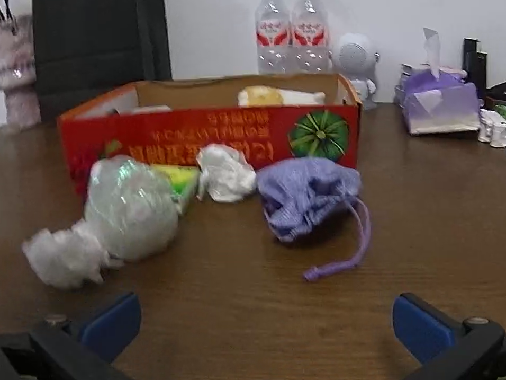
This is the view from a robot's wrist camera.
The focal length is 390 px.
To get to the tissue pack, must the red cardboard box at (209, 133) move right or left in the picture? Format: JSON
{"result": "right"}
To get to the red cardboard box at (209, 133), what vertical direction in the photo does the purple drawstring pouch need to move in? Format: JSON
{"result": "up"}
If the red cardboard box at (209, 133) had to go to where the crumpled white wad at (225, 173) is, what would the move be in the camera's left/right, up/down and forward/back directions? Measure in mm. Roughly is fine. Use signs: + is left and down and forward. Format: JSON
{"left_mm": -21, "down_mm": 42, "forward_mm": -41}
